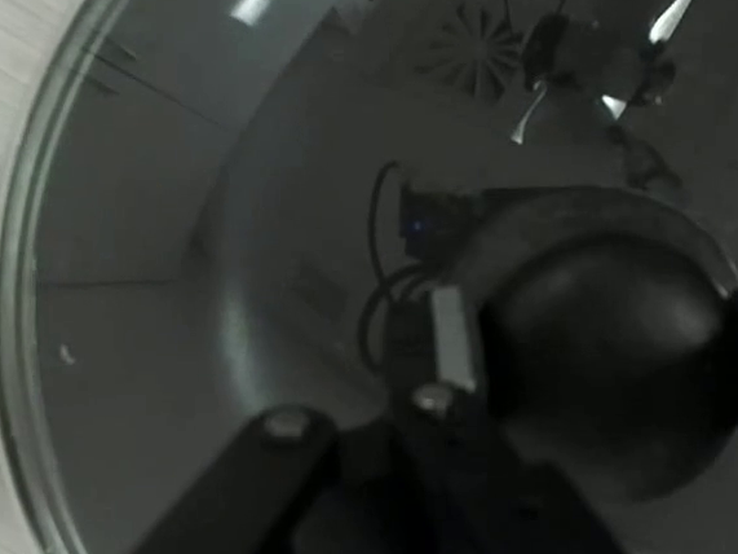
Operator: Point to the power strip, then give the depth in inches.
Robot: No power strip in view.
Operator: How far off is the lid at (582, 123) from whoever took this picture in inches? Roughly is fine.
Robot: 8
